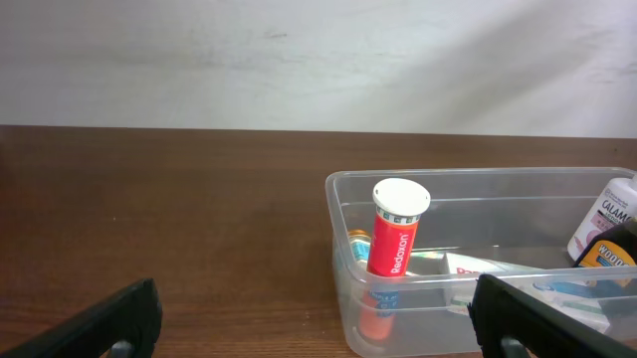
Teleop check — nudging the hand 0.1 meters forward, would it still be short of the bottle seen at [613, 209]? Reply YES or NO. YES
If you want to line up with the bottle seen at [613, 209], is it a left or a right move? right
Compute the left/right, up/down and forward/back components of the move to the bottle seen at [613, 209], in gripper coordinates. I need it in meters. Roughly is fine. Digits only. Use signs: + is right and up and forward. [0.28, -0.09, 0.19]
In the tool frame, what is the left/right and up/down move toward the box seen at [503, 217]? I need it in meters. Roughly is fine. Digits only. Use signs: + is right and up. [0.19, -0.11]
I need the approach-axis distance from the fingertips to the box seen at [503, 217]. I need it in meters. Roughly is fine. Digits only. 0.22
